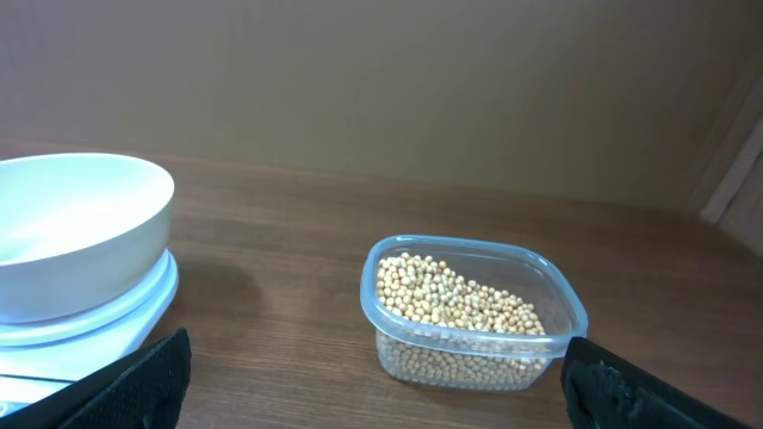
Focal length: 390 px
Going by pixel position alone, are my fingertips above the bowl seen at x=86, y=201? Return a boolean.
False.
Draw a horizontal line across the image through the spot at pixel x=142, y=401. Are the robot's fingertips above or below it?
Above.
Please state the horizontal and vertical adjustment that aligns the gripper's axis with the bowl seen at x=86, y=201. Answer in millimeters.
Left 263 mm, down 62 mm.
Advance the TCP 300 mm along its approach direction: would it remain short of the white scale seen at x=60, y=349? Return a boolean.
False
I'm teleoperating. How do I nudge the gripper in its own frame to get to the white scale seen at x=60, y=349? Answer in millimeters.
Left 214 mm, down 119 mm, forward 123 mm.
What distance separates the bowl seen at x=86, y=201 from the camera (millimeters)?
343 mm.
